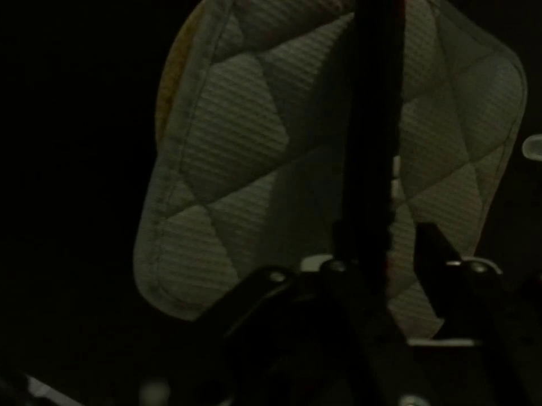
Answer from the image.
I want to know how far the surface at (287, 274) is from the camera. (Unit: inches) Digits only.
4.7

I want to know how far the surface at (456, 128) is from the camera. (Unit: inches) Digits only.
9.6

Please tell me the depth of the surface at (250, 277) as seen from the camera. (Unit: inches) Digits only.
4.7

What's the straight distance from the surface at (456, 128) over to the surface at (287, 274), in inches? Digits only.
6.9

What is the range offset of the surface at (460, 93) behind the surface at (275, 27), in inches? Digits only.
1.7

distance camera the surface at (15, 284)
(Unit: inches) Digits only.
7.6

